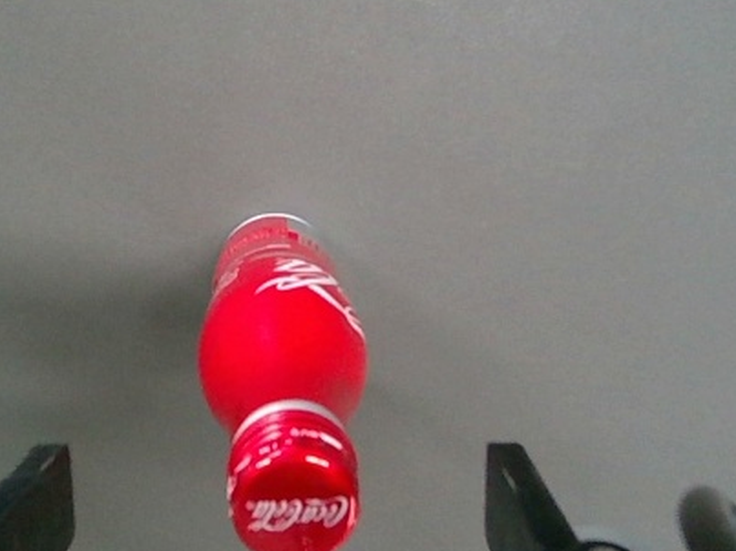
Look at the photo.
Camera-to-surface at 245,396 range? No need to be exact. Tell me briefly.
Maybe 7 in.
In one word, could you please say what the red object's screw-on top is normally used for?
Sealing
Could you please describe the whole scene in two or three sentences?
A red Coca-Cola bottle with white lettering stands on a plain grey surface, seen from above with its cap towards the camera. Dark gripper fingers are visible at the lower left and lower right edges of the photo.
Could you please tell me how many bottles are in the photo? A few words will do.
Just one bottle.
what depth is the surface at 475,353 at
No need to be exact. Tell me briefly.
13 in, roughly.
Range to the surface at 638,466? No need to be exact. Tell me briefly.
That's 15 in.
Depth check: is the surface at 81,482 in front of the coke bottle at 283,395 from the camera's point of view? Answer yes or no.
no
